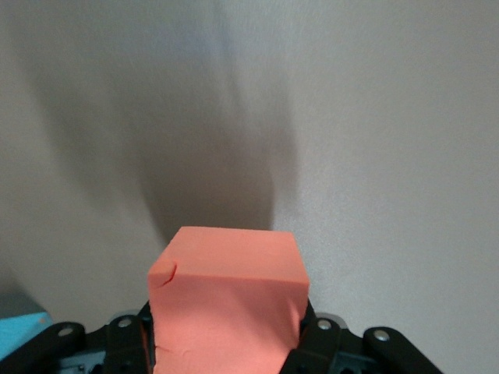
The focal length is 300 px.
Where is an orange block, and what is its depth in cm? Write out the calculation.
Location: (229, 287)
Endpoints: (150, 300), (306, 300)
Span in the image = 306 - 150 = 156 px
Physical span ≈ 6.1 cm
Depth = focal length × physical span / span in the image = 300 × 6.1 / 156 = 11.7 cm
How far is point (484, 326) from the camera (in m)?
0.226
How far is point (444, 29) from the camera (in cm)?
17.1
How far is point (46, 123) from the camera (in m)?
0.180
